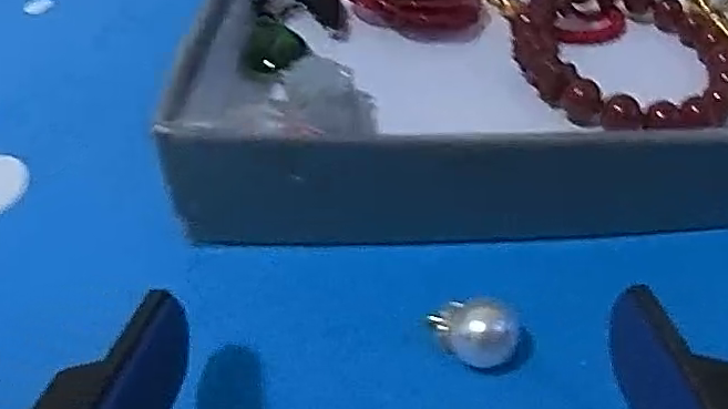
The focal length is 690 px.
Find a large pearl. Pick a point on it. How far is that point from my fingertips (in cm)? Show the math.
Where the fingertips would meet: at (398, 304), depth ≈ 13.1 cm
Large pearl: at (479, 334), depth ≈ 12.5 cm
Ahead = object depth - fingertip depth = 12.5 - 13.1 = -0.6 cm
Right of the fingertips ≈ 1.5 cm
Down from the fingertips ≈ 0.5 cm
Distance = √(ahead² + right² + down²) = √((-0.6)² + 1.5² + 0.5²) = 1.7 cm
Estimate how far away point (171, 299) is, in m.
0.106
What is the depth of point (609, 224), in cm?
15.3
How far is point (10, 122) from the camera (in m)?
0.196
